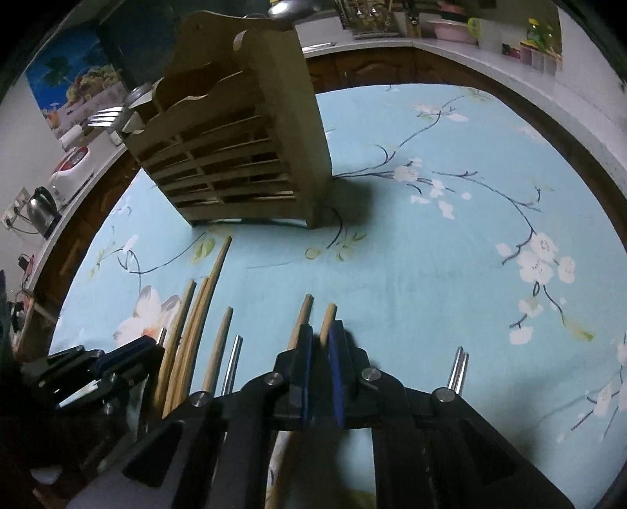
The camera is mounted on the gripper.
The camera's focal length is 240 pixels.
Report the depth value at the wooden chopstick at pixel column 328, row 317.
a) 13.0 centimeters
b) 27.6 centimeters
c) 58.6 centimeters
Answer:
a
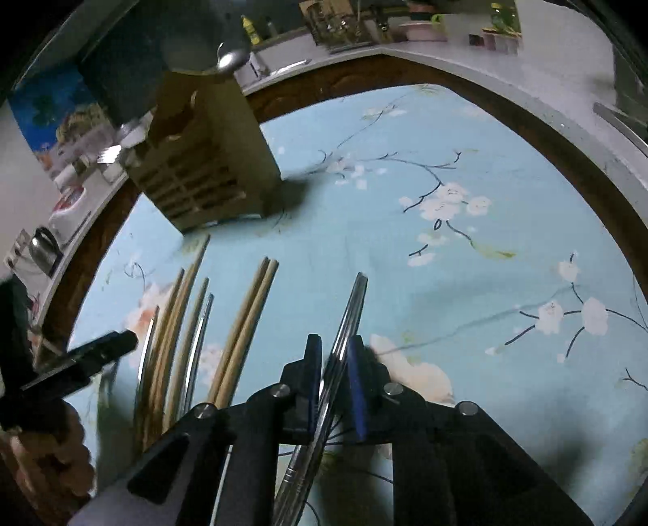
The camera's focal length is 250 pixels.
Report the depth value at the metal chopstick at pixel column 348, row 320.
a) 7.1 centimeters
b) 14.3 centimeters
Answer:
b
